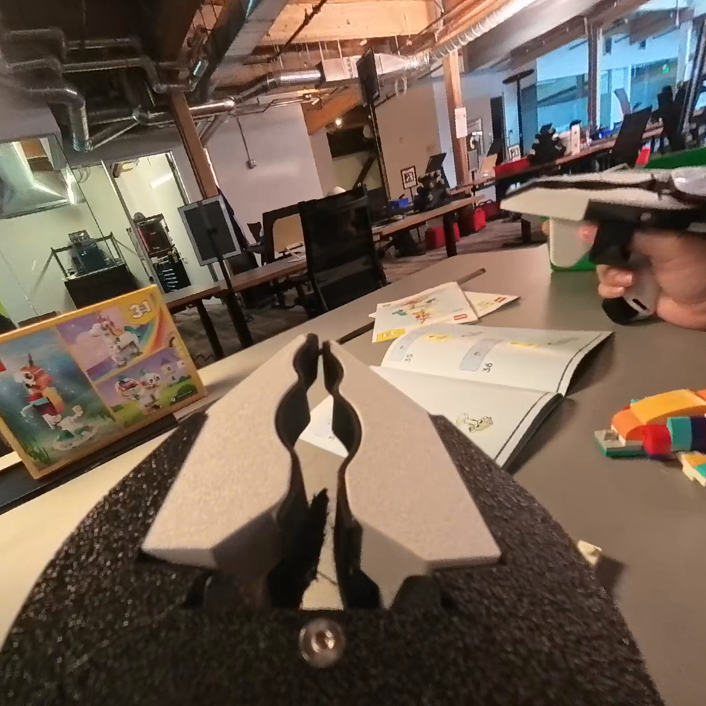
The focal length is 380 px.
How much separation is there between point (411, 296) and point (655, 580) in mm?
508

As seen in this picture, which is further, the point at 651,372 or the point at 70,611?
the point at 651,372

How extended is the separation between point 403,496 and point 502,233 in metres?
5.69

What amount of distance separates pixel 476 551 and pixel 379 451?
0.091 feet

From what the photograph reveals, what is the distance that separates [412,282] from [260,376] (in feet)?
2.18

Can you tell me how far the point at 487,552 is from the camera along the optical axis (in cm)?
6.5

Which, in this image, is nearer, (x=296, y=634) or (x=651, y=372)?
(x=296, y=634)

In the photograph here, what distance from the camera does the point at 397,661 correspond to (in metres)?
0.05

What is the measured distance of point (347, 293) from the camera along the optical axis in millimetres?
2357

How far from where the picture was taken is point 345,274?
7.656ft

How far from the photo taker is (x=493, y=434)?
0.24 meters

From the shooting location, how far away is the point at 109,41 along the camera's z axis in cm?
375.0

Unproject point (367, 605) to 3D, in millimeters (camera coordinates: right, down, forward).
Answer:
(6, 114, 161)

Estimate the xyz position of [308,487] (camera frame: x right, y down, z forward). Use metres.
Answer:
(-0.031, 0.092, 0.247)

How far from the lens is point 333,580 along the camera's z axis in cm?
17.7

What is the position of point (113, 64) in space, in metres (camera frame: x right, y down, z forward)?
(-2.492, -2.964, 3.898)

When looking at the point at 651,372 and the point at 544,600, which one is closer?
the point at 544,600

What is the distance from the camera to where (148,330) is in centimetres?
40.0

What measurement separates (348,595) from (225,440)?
0.13 meters

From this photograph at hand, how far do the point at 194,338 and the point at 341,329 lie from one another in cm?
427.8

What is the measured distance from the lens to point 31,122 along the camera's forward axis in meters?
3.65
